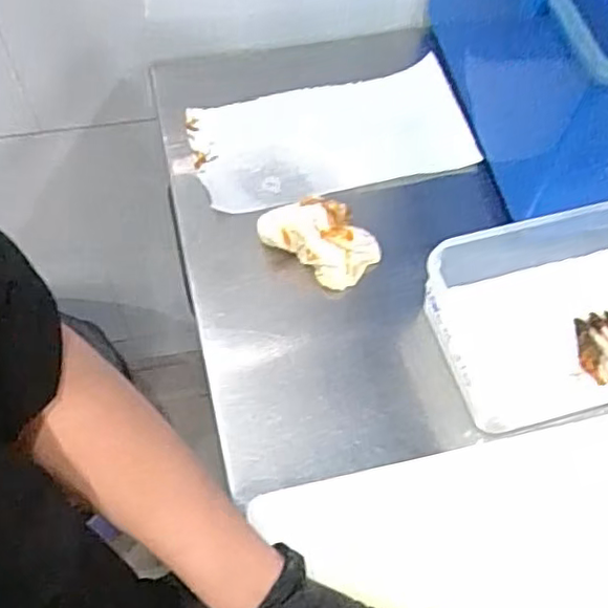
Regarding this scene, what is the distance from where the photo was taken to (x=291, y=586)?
427 mm

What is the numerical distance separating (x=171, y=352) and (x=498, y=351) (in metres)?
1.065

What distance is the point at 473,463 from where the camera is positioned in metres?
0.543

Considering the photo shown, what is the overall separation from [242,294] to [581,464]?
13.17 inches

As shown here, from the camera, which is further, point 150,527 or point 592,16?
point 592,16

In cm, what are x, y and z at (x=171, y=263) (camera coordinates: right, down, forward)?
(-25.1, -7.6, 125.7)

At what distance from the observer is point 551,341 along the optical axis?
61.3 cm

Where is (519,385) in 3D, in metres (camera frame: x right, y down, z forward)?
(0.187, 0.071, 0.581)

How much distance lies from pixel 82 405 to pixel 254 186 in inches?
16.42

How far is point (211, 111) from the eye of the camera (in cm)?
76.6

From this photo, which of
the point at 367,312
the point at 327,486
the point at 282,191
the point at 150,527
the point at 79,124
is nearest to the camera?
the point at 150,527

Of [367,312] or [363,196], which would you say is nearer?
[367,312]

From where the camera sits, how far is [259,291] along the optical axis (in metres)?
0.649

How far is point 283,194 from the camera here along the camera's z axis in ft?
2.338

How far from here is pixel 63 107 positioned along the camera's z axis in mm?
913

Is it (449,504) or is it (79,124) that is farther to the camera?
(79,124)

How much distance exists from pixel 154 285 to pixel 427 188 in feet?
2.368

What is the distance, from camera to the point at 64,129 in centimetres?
92.3

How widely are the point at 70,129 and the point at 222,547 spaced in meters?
0.708

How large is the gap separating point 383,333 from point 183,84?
430 millimetres

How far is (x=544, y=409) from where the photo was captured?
0.575 m

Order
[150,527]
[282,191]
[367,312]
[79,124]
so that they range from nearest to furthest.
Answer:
1. [150,527]
2. [367,312]
3. [282,191]
4. [79,124]

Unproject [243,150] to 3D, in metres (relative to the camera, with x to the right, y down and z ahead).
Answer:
(-0.068, -0.172, 0.747)
